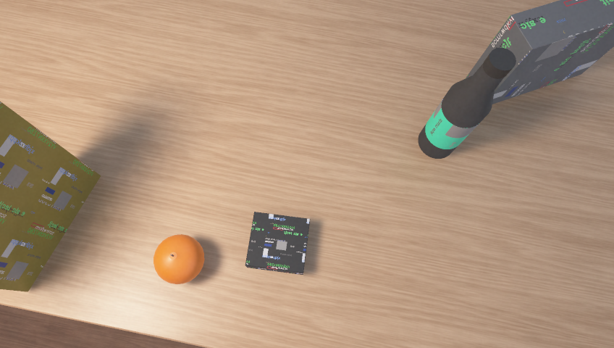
- How far is it from point (344, 61) over to the box seen at (278, 243)?
- 0.340 m.
- How far is it from point (471, 109) over to the bottle seen at (465, 106)?
- 0.009 m.
- How far is it from point (599, 6) over to point (528, 52)?
- 0.129 m.
- How far is it from point (101, 38) over to point (1, 312)?
- 1.003 m.
- What distance separates the bottle seen at (465, 106) from the camera?
- 0.531 m.
- Which is closer to the camera if you compare point (528, 52) and point (480, 46)?
- Point (528, 52).
- Estimate how far from the lens the box seen at (278, 243) is.
- 0.594 m.
